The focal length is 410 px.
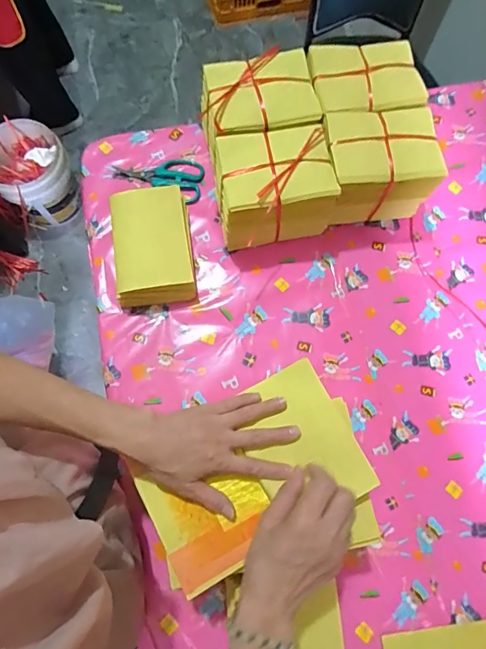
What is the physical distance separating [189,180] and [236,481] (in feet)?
1.617

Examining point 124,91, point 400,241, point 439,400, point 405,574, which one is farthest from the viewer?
point 124,91

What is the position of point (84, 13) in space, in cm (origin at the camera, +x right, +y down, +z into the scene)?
(-64.5, -126.4, 166.6)

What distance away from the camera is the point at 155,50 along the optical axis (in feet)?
5.400

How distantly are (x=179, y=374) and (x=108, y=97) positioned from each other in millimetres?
1415

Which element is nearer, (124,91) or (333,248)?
(333,248)

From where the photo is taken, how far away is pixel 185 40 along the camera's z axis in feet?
5.347

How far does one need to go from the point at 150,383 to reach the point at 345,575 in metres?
0.380

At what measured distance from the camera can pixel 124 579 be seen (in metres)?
0.419

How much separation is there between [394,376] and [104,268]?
49.2 centimetres

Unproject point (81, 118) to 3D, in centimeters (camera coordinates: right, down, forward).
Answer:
(-60.4, -77.1, 153.4)

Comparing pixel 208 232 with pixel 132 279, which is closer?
pixel 132 279

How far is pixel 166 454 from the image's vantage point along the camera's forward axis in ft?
1.345

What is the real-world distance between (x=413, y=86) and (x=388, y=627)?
2.484 ft

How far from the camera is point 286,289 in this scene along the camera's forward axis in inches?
26.14

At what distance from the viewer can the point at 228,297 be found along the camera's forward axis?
658mm

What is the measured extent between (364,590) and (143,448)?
1.251 feet

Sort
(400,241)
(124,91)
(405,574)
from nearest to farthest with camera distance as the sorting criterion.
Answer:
(405,574), (400,241), (124,91)

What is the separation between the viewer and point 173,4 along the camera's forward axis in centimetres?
166.9

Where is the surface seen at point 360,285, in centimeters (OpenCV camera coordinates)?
(19.2, -6.4, 66.9)

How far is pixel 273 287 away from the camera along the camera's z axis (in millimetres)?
664

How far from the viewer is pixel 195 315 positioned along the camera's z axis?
654mm

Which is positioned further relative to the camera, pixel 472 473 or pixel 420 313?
pixel 420 313
